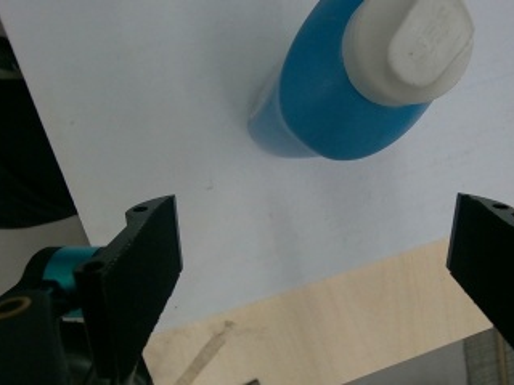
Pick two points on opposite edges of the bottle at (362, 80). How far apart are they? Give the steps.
Actual size ≈ 5.6 cm
Endpoints: (275, 80), (456, 80)
Apparent size = 456 - 275 = 181 px
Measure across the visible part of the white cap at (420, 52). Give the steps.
Actual size ≈ 3.1 cm
Endpoints: (344, 52), (471, 52)
Apparent size = 471 - 344 = 127 px
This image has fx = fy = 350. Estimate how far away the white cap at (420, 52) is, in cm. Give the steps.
Distance = focal length * actual size / apparent size = 350 * 3.1 / 127 = 8.5 cm
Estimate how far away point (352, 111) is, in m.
0.107
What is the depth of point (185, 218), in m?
0.276
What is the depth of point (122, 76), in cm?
25.5
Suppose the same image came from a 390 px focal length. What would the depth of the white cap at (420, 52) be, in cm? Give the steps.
Distance = focal length * actual size / apparent size = 390 * 3.1 / 127 = 9.5 cm
